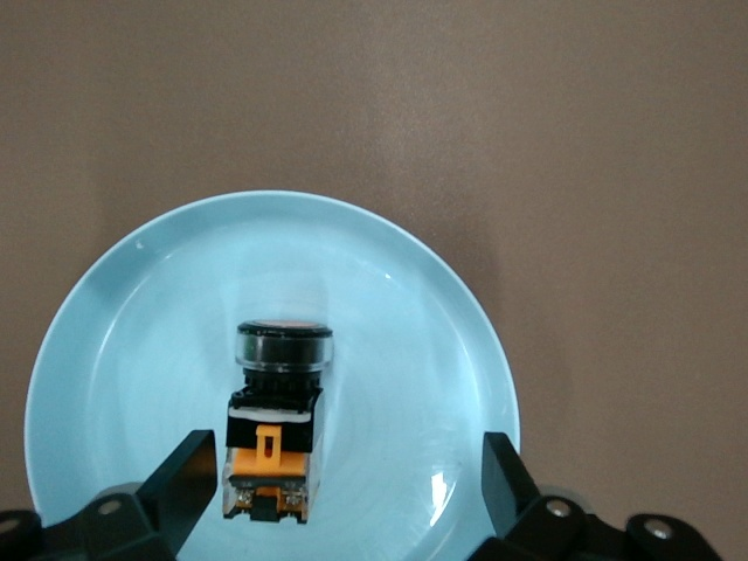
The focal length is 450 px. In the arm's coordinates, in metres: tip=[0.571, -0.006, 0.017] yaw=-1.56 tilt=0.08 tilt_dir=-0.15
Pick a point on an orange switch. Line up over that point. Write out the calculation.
Orange switch: pixel (276, 420)
Going straight down, the gripper lands at: (352, 436)
Offset right in the image ~ -0.023 m
Offset up in the image ~ 0.018 m
Image right, in the arm's axes = (cos(yaw), sin(yaw)) = (cos(-1.56), sin(-1.56)) = (0.011, -1.000)
Image up, in the arm's axes = (-sin(yaw), cos(yaw)) = (1.000, 0.011)
Move = offset right * image right + offset up * image up = -0.023 * (0.011, -1.000) + 0.018 * (1.000, 0.011) = (0.018, 0.023) m
New position = tip + move = (0.571, -0.006) + (0.018, 0.023) = (0.589, 0.017) m
Distance to move = sqrt(0.018**2 + 0.023**2) = 0.029 m
Lined up to begin with (within 0.02 m)? 0.029 >= 0.02, so no
